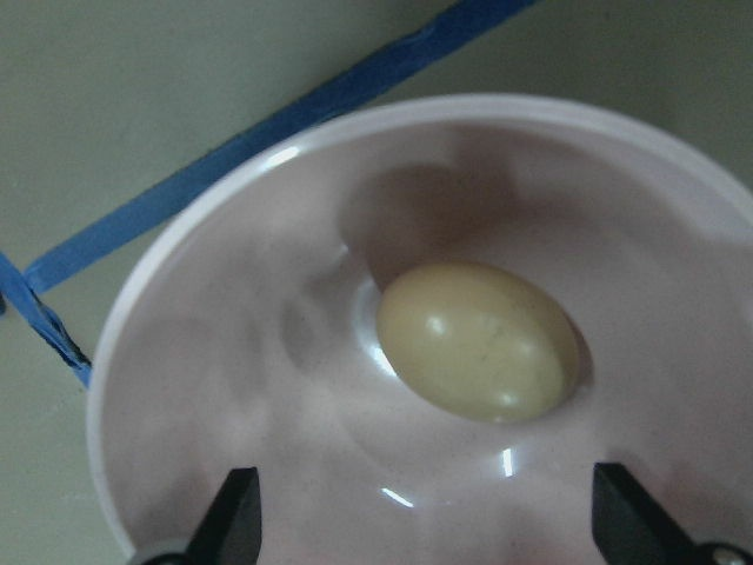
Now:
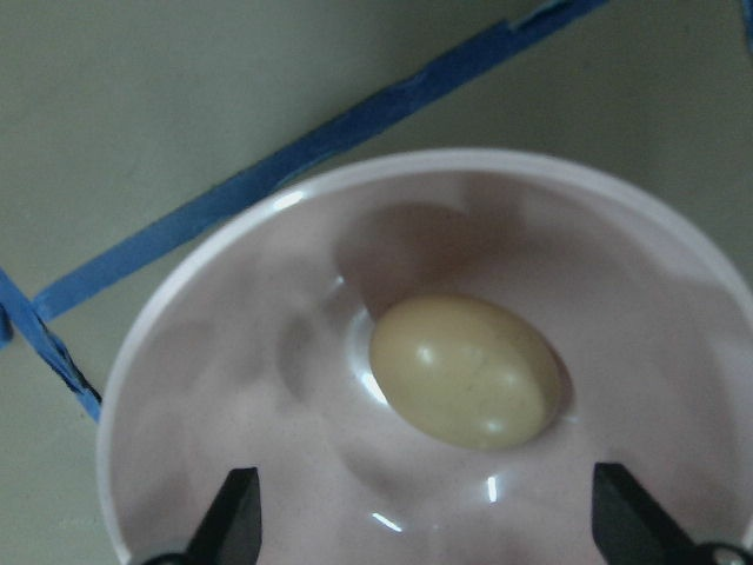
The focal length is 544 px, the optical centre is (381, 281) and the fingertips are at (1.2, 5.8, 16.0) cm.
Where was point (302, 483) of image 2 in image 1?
[309, 457]
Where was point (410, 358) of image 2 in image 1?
[420, 328]
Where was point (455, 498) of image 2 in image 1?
[468, 472]
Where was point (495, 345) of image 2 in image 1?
[510, 314]
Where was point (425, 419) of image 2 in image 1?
[435, 391]
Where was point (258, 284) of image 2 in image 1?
[260, 252]
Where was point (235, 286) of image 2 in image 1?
[236, 254]
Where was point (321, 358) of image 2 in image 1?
[327, 330]
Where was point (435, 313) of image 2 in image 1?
[447, 281]
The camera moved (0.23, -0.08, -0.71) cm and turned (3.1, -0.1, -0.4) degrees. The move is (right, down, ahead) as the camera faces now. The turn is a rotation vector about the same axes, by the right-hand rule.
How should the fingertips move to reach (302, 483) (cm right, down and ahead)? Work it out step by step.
In image 1: (309, 457)
Lens distortion: small
Corrected for the turn = (309, 457) rotated by (-3.1, 0.1, 0.4) degrees = (307, 490)
Shift in y = 490 - 483 = 7 px, too small to triangulate
Estimated depth ≈ 18.0 cm
Right of the camera = (x - centre x) × depth / focal length = (302 - 381) × 18.0 / 544 = -2.6 cm
Down from the camera = (y - centre y) × depth / focal length = (483 - 281) × 18.0 / 544 = 6.7 cm
Offset = (right, down, depth) - fingertips = (-2.6, 6.7, 18.0) - (1.2, 5.8, 16.0) = (-3.8, 0.9, 2.0) cm
Would closing now pinch that exact spot? no
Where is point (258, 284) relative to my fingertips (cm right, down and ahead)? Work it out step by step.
In image 1: (260, 252)
Lens distortion: small
Corrected for the turn = (260, 252) rotated by (-3.1, 0.1, 0.4) degrees = (261, 281)
Shift in x = 261 - 258 = 3 px, too small to triangulate
Estimated depth ≈ 16.0 cm
Right of the camera = (x - centre x) × depth / focal length = (258 - 381) × 16.0 / 544 = -3.6 cm
Down from the camera = (y - centre y) × depth / focal length = (284 - 281) × 16.0 / 544 = 0.1 cm
Offset = (right, down, depth) - fingertips = (-3.6, 0.1, 16.0) - (1.2, 5.8, 16.0) = (-4.8, -5.7, 0.0) cm
Would closing now pinch that exact spot? no
